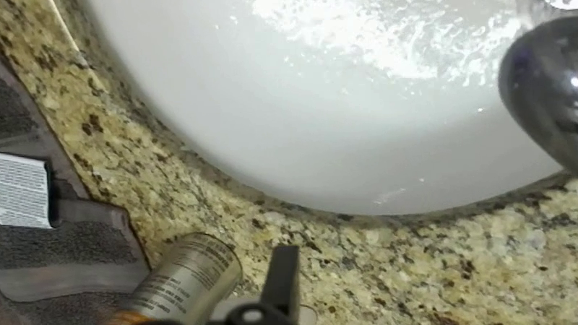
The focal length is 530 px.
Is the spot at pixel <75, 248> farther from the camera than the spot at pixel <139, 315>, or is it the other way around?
The spot at pixel <75, 248>, I'd say.
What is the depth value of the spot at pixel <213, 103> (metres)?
Somewhere near 0.370 m.
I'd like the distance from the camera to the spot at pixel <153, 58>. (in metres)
About 0.362 m.
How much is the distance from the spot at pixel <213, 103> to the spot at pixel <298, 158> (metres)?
0.069 m
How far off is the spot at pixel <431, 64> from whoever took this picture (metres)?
0.376 m or so.
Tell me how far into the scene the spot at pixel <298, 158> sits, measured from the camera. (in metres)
It's about 0.357 m away.
